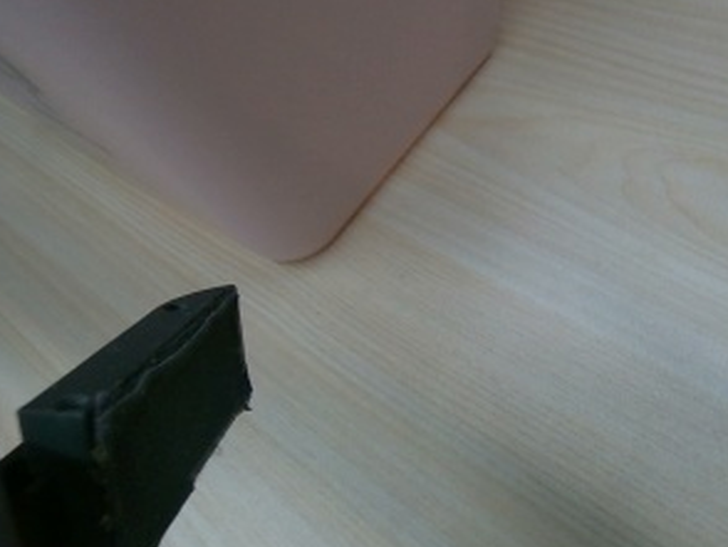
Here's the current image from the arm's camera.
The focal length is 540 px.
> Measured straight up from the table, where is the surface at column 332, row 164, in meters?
0.031 metres
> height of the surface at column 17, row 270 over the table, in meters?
0.000 metres
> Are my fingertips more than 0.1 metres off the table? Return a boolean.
false
